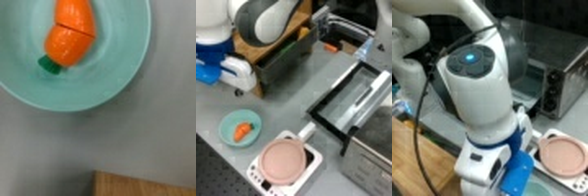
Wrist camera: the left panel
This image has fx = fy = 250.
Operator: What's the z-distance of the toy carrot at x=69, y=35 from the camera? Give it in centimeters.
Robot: Close to 19.6 cm.
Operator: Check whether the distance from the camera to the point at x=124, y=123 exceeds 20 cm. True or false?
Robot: true
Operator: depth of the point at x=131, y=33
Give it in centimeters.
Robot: Depth: 20.8 cm.
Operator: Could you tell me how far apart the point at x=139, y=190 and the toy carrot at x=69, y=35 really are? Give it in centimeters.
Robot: approx 16.3 cm
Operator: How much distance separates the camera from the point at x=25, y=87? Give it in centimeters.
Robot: Close to 20.5 cm.
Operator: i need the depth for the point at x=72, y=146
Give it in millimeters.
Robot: The camera is 258 mm from the point at x=72, y=146.
